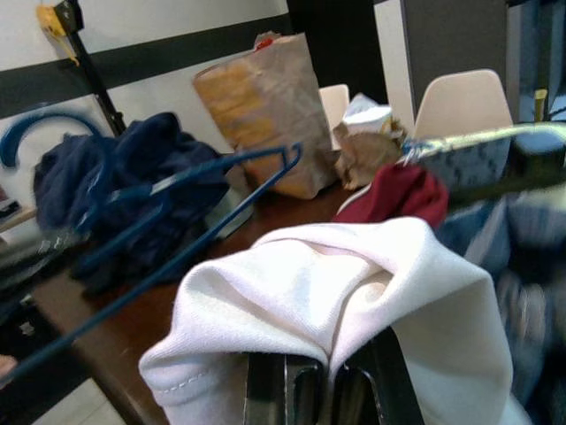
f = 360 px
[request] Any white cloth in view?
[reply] Yes
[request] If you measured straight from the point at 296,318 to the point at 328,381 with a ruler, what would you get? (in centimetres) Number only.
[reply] 1.3
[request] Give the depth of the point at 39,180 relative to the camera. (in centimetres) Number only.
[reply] 61.4
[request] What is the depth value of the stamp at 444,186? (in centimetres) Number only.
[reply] No stamp in view
